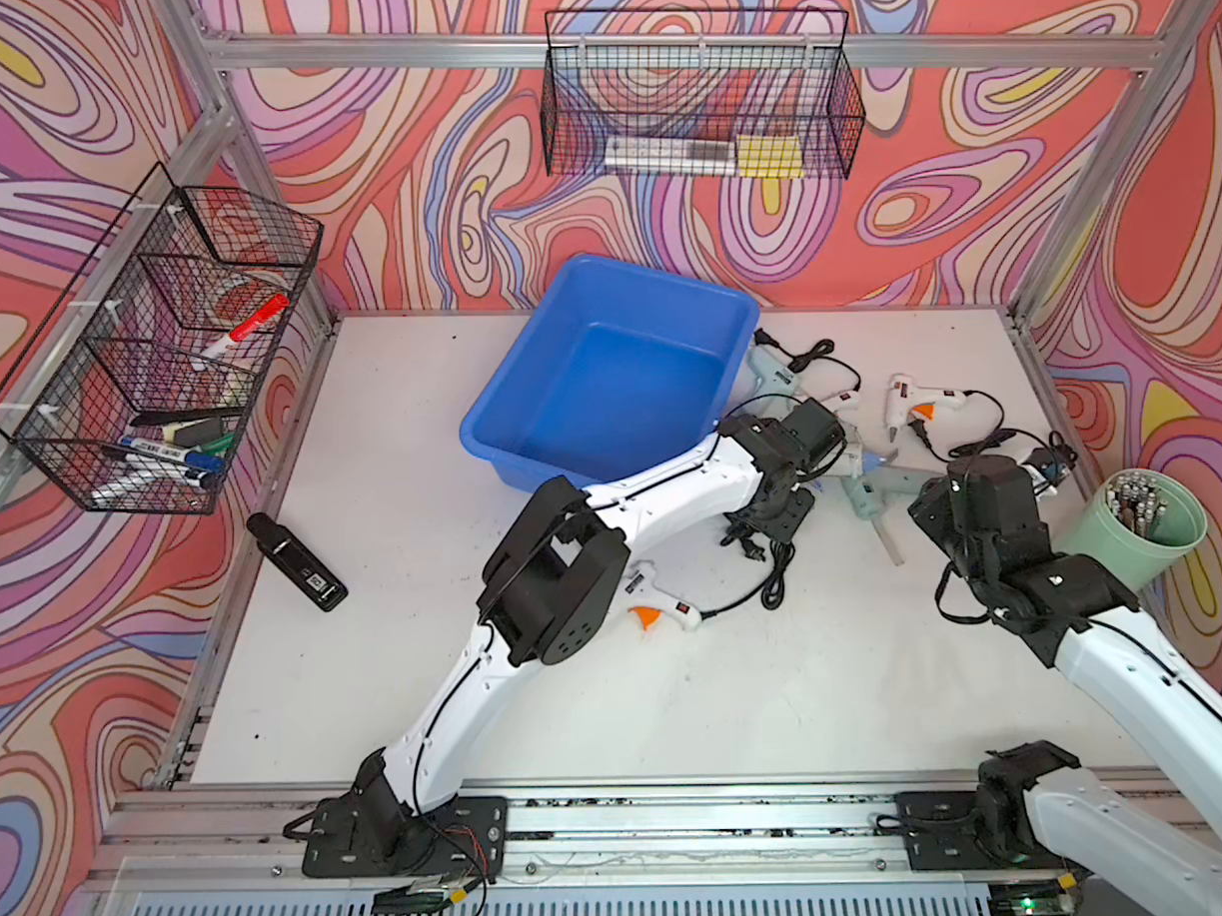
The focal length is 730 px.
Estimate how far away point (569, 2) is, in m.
0.899
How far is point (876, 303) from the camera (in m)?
1.270
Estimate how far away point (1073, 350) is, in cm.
114.1
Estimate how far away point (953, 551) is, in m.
0.691
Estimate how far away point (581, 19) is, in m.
0.909
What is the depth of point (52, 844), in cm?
69.1
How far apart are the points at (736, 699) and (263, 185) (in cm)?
93.4
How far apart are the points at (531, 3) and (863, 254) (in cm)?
62.8
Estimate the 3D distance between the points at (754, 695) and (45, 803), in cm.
70.6
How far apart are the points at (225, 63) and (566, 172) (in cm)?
44.7
